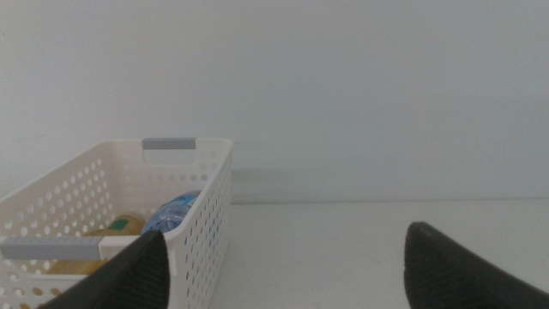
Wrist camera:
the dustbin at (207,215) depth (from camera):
0.372 m
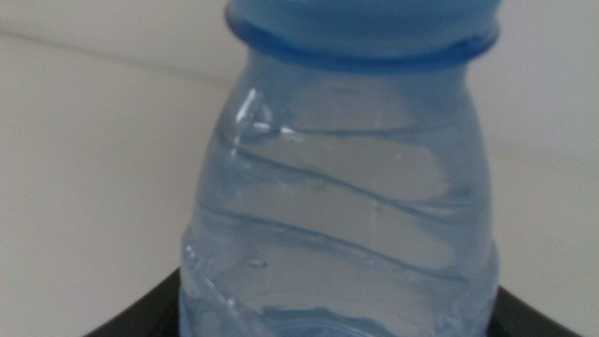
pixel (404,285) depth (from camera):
0.246 m
